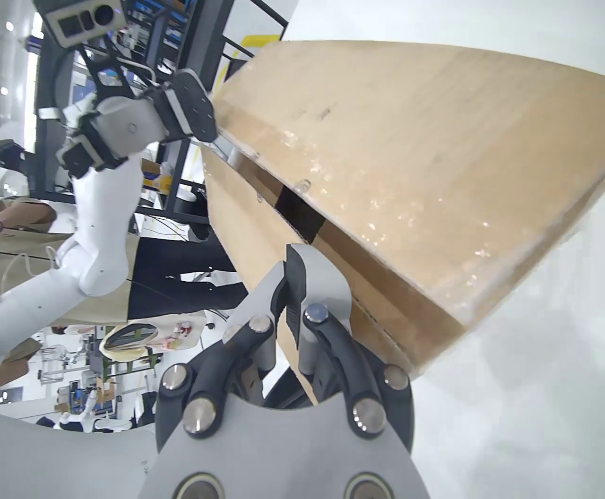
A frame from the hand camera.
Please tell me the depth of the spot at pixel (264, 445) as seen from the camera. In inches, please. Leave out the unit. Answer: 2.1
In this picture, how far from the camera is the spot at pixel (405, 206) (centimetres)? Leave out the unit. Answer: 9.6
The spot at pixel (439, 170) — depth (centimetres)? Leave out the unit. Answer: 9.2
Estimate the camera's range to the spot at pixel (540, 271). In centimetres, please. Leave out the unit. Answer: 19.1
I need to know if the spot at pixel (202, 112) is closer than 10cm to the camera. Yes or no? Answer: no
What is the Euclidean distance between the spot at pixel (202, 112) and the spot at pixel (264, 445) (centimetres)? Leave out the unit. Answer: 24.2
